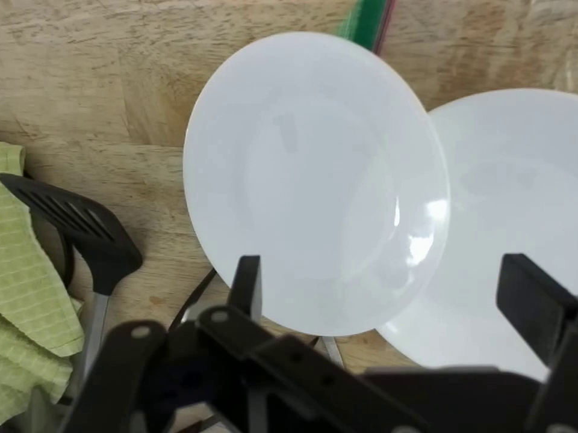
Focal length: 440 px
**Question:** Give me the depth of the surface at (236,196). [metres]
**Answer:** 0.278 m

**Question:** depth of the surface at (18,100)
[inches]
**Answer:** 12.8 in

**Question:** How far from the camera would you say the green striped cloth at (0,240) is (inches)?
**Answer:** 13.1 in

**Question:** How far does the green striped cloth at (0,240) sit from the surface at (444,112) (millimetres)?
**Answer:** 321 mm

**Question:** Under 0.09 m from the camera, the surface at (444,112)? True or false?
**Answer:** false

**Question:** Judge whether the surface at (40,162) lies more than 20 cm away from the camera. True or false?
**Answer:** true

